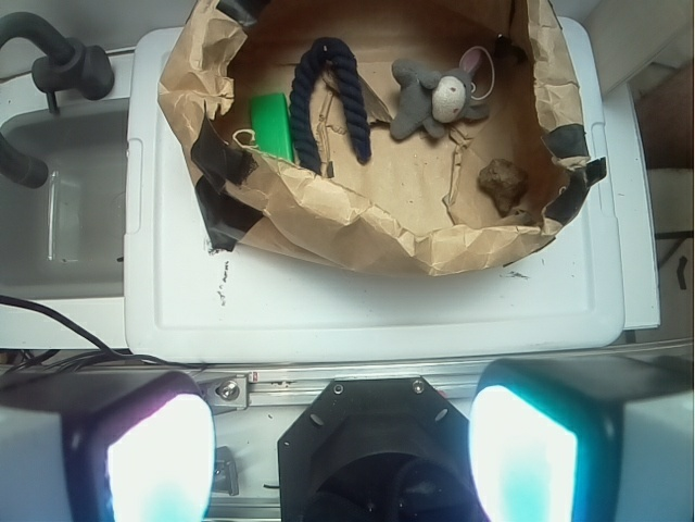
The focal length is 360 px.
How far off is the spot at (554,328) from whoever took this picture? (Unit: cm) 28.4
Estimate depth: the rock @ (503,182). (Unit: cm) 26.8
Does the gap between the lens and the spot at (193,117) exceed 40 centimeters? No
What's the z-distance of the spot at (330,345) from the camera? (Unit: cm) 28.8
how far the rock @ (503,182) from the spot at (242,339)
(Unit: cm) 23.8
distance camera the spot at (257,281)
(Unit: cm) 29.4
